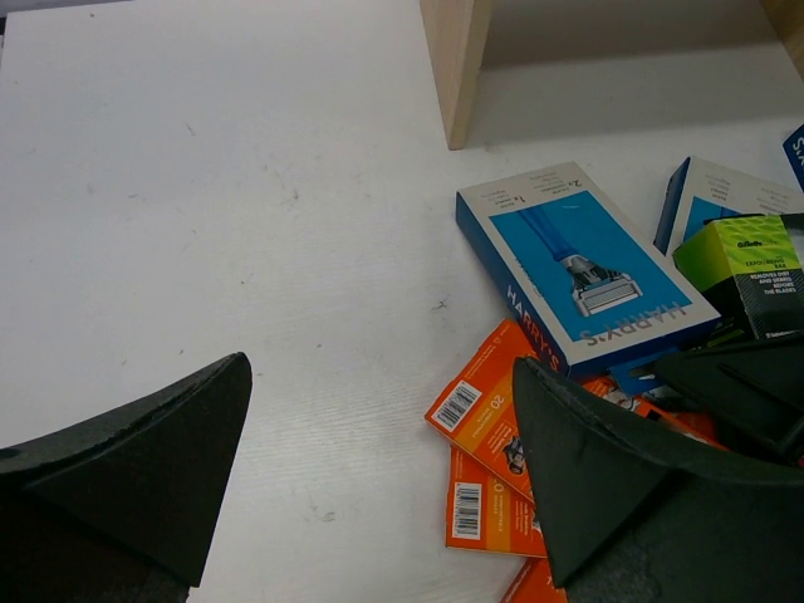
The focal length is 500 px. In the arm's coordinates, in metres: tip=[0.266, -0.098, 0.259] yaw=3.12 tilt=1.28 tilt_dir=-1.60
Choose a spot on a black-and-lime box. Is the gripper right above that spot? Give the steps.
Black-and-lime box: pixel (744, 263)
Where the gripper would land: (389, 453)
Error right in the picture ≈ 0.244 m
Error up in the picture ≈ 0.119 m
Picture right, in the arm's axes = (cos(yaw), sin(yaw)) = (cos(3.12), sin(3.12)) = (-1.000, 0.022)
Picture up, in the arm's axes = (-sin(yaw), cos(yaw)) = (-0.022, -1.000)
Move = error right * picture right + error up * picture up = 0.244 * (-1.000, 0.022) + 0.119 * (-0.022, -1.000) = (-0.247, -0.114) m
Target = tip + move = (0.266, -0.098) + (-0.247, -0.114) = (0.019, -0.212) m
Length of the move = sqrt((-0.247)^2 + (-0.114)^2) = 0.272 m
Lined up (within 0.02 m)? 0.272 >= 0.02, so no
